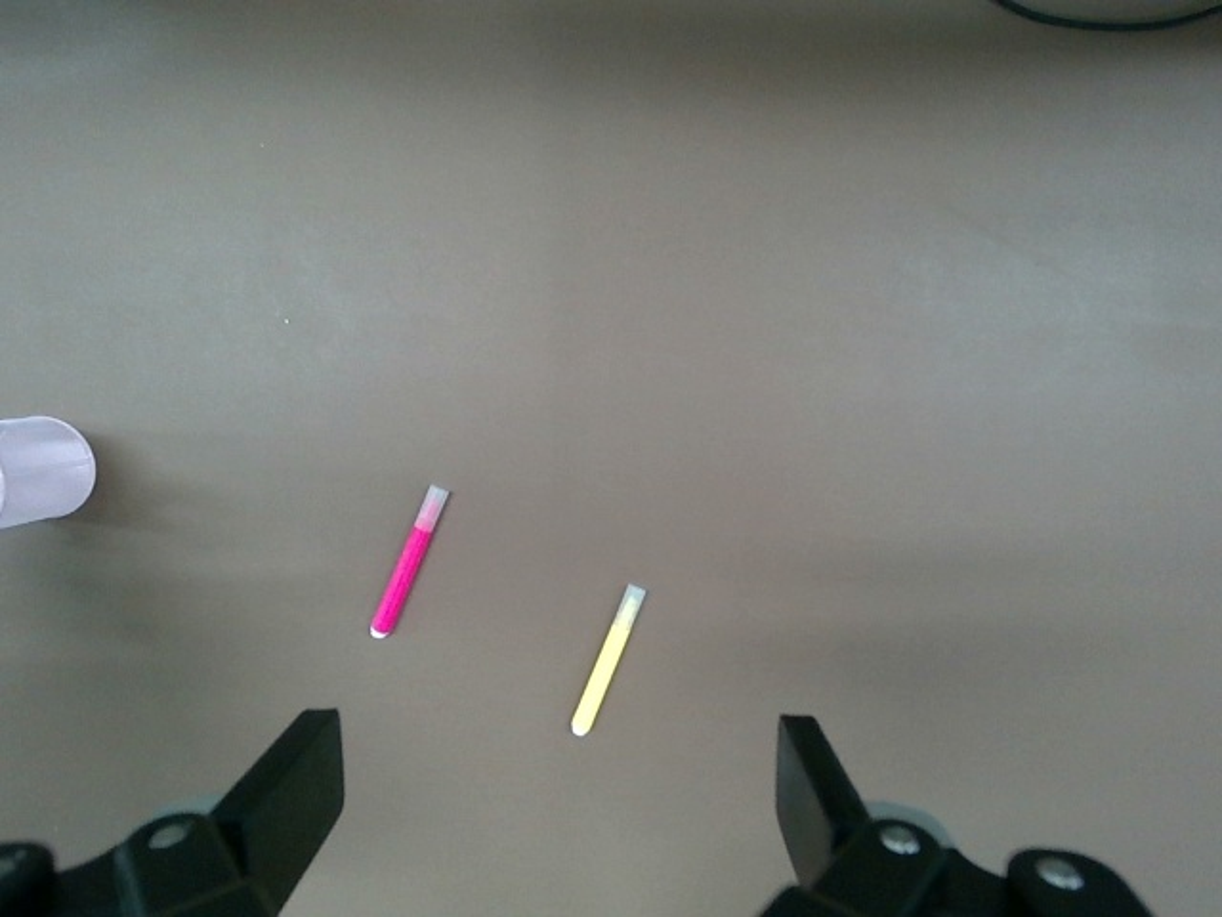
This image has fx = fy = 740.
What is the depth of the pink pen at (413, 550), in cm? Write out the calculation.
Real span ≈ 13.3 cm
Opposite edges: (378, 637), (440, 487)
Apparent span = √((440 - 378)² + (637 - 487)²) = 162 px
Depth = focal length · real span / apparent span = 740 · 13.3 / 162 = 60.8 cm
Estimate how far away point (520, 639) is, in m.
0.610
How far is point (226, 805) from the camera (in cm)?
11.4
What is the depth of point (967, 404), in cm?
59.6
